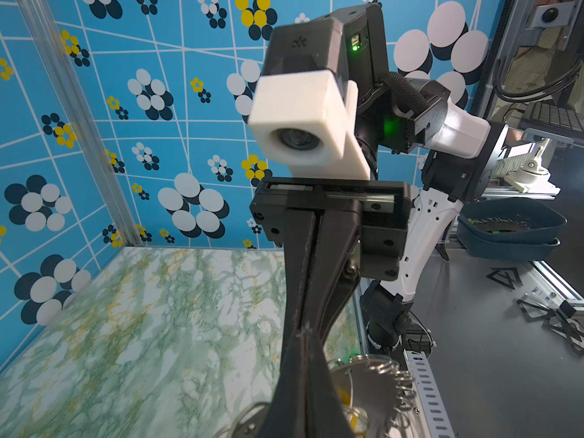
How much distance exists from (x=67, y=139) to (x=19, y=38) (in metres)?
0.199

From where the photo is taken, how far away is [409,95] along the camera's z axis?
0.193m

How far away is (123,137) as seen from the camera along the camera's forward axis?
68.4cm

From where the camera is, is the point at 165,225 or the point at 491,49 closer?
the point at 491,49

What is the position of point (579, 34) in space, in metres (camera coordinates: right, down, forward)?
(0.481, -0.289, 0.365)

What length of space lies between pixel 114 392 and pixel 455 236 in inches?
37.40

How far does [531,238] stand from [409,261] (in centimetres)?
51.5

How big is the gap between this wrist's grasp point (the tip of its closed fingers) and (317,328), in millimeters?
19

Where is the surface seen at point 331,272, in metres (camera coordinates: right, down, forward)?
(0.020, 0.024, 0.123)

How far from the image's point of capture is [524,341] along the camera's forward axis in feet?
1.737

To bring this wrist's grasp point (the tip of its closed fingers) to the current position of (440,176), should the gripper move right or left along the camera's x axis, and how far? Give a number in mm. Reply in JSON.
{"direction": "right", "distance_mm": 241}

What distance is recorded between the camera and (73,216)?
0.669 m

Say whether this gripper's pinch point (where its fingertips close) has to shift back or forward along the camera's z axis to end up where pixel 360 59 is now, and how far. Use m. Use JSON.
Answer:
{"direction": "forward", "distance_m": 0.054}

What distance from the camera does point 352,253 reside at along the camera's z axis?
0.433 feet

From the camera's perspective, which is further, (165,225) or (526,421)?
(165,225)

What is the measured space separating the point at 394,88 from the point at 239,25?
0.487 meters

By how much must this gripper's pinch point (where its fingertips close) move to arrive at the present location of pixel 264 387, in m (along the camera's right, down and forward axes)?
(-0.053, 0.251, 0.388)

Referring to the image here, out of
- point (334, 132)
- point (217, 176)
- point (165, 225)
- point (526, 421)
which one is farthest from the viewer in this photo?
point (165, 225)

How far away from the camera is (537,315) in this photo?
571 mm

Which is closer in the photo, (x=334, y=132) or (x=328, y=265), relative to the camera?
(x=334, y=132)

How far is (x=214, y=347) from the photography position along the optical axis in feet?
1.802

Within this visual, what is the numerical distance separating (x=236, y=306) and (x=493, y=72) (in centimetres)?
77.3

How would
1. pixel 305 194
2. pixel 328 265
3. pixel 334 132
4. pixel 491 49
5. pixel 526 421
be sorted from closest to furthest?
pixel 334 132, pixel 328 265, pixel 305 194, pixel 526 421, pixel 491 49

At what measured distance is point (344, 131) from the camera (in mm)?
107

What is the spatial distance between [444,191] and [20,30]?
2.889ft

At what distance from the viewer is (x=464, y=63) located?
20.70 inches

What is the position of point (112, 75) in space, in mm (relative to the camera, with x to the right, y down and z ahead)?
(-436, -329, 599)
